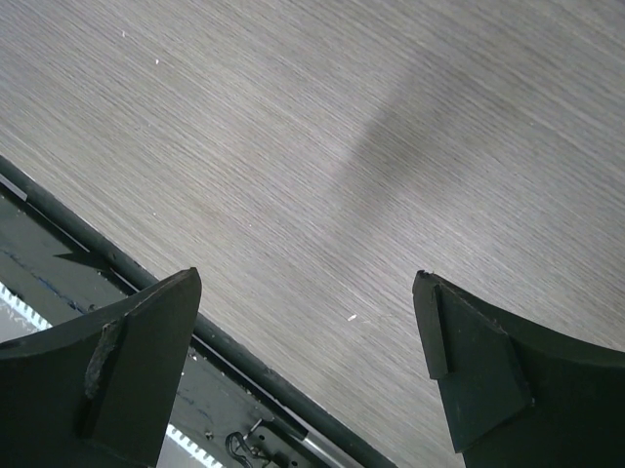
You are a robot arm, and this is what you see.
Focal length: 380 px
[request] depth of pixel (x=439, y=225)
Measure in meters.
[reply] Its depth is about 0.266 m.
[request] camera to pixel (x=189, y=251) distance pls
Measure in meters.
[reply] Somewhere near 0.338 m.
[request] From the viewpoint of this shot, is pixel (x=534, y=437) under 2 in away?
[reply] no
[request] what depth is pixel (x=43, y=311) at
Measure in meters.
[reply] The camera is 0.418 m from pixel (x=43, y=311).
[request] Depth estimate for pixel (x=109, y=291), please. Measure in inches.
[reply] That's 15.1 in.
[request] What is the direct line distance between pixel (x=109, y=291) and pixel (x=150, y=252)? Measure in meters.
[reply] 0.075 m
